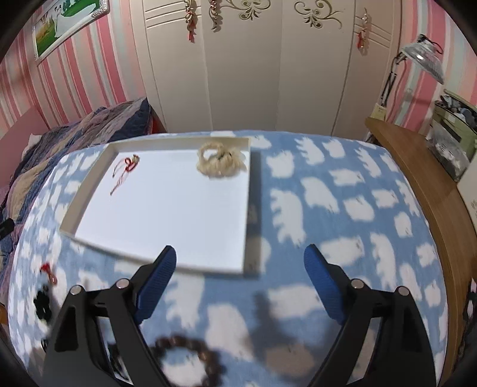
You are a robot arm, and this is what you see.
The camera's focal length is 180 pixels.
Is the cream scrunchie too wide for a parallel gripper with a 1 in stroke? Answer yes or no.

Yes.

How far should the cream scrunchie at (226, 163) move left/right, up/down and forward/back, in the camera's frame, to reach where the tray at (166, 202) is? Answer in inches. A rough figure will do. Use signs: + is right and down and forward.

-4, 3, -1

